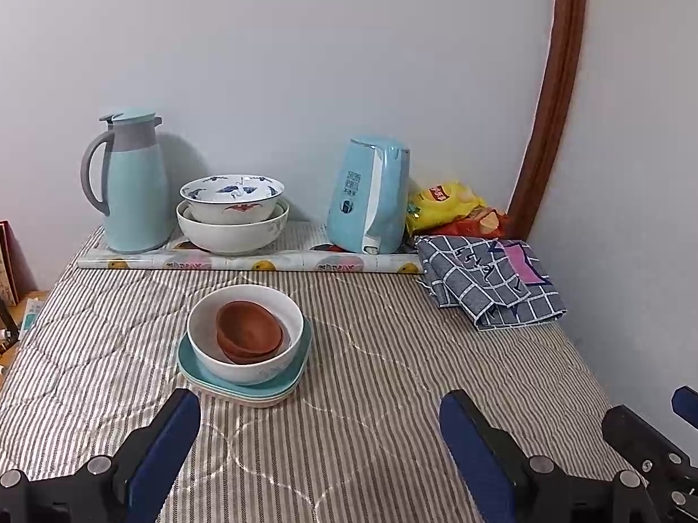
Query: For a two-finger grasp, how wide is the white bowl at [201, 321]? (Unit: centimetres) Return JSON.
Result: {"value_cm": 12.0}
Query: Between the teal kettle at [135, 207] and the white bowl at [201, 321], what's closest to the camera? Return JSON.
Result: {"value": "white bowl"}
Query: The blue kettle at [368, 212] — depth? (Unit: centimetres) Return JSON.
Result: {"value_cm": 56.4}
